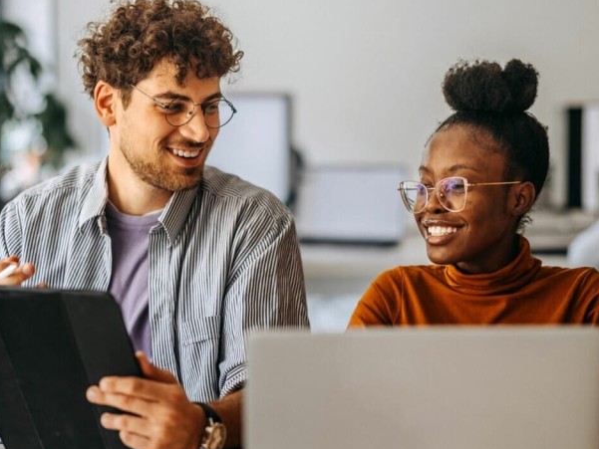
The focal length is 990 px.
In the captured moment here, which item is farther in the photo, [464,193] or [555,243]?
[555,243]

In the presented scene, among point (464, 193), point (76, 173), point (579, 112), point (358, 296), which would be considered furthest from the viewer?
point (579, 112)

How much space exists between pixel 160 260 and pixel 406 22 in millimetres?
3536

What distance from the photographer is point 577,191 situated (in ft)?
15.0

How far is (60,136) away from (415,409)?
3.96 metres

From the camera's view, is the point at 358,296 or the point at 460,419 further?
the point at 358,296

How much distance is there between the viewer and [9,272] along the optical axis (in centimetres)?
145

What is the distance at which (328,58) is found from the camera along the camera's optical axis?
5.07 meters

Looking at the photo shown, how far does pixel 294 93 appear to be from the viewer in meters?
5.11

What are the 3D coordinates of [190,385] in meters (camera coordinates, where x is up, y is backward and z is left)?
(-0.28, -1.74, 0.19)

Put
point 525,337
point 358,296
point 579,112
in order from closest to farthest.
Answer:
point 525,337 < point 358,296 < point 579,112

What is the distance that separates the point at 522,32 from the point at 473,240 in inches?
145

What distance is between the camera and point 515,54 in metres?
4.90

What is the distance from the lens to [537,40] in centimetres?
498

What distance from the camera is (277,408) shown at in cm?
93

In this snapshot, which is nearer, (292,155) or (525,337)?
(525,337)

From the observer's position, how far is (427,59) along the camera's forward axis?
5.01 metres

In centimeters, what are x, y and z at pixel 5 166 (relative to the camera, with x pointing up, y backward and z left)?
(25, -436, 128)

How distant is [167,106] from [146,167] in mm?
117

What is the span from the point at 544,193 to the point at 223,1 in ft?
6.33

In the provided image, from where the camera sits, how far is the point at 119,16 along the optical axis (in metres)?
1.85

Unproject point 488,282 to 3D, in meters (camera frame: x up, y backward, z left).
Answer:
(-0.09, -1.53, -0.29)

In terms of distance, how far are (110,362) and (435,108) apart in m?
3.92
